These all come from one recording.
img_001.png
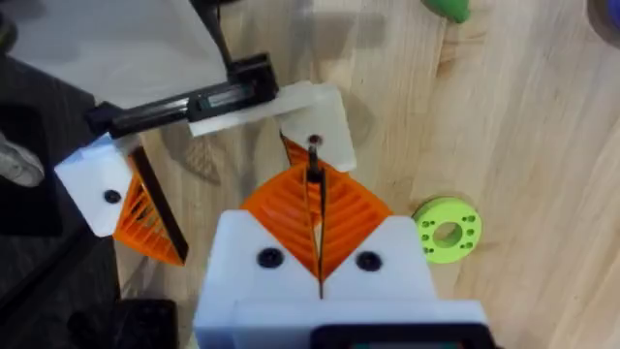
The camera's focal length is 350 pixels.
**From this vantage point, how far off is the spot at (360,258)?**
It's 0.145 meters away.

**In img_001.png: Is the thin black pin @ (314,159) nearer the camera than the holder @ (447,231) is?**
yes

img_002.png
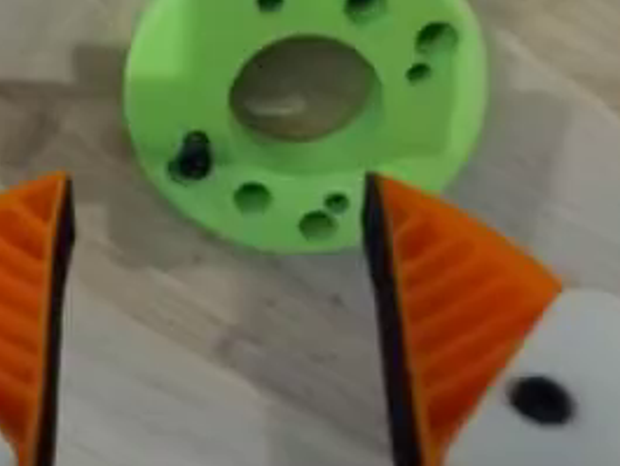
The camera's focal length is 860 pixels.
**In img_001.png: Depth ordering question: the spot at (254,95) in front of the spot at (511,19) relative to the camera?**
yes

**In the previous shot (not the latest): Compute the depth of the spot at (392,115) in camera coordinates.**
About 0.398 meters.

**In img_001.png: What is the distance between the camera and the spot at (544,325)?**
I'd estimate 0.536 meters.

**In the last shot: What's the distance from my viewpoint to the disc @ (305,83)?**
Roughly 0.222 meters.

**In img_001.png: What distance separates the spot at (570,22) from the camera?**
Depth: 0.374 meters.

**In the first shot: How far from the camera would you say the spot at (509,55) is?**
Somewhere near 0.382 meters.

